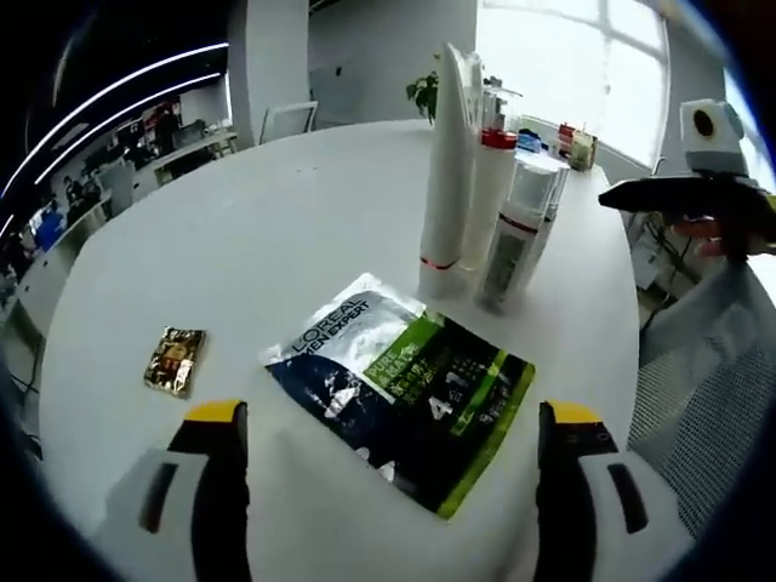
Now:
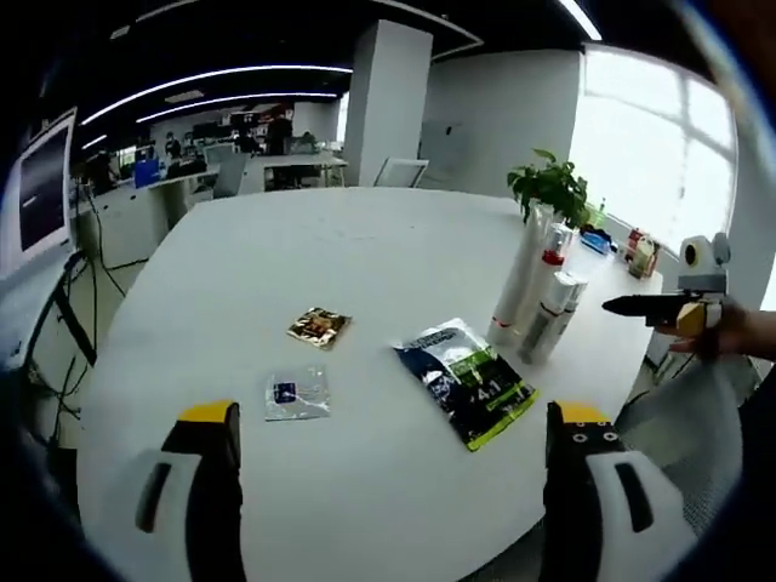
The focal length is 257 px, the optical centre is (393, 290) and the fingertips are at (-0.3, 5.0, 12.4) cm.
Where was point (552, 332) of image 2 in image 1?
[529, 261]
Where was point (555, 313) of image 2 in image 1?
[531, 227]
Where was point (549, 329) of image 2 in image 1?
[526, 256]
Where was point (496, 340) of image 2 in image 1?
[435, 292]
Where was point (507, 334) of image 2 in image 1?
[451, 276]
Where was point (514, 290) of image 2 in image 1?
[446, 201]
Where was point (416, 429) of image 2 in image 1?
[327, 512]
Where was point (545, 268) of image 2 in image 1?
[490, 158]
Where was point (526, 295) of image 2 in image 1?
[469, 208]
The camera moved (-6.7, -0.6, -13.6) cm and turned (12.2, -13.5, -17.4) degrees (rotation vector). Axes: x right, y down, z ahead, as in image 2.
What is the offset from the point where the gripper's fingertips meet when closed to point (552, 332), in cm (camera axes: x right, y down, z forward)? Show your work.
Match in image 1: (529, 261)
Lens distortion: too large to triangulate
Depth by eye ≈ 27.2 cm
Right of the camera ≈ 19.8 cm
Down from the camera ≈ 5.3 cm
Offset = (right, down, depth) − fingertips = (19.8, 5.3, 27.2) − (-0.3, 5.0, 12.4) = (20.1, 0.3, 14.8) cm
Would closing now pinch that exact spot? no
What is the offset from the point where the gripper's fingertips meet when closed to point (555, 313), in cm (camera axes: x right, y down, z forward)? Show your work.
Match in image 1: (531, 227)
Lens distortion: too large to triangulate
Depth by eye ≈ 25.4 cm
Right of the camera ≈ 18.9 cm
Down from the camera ≈ 2.7 cm
Offset = (right, down, depth) − fingertips = (18.9, 2.7, 25.4) − (-0.3, 5.0, 12.4) = (19.2, -2.3, 13.0) cm
Would closing now pinch that exact spot? no
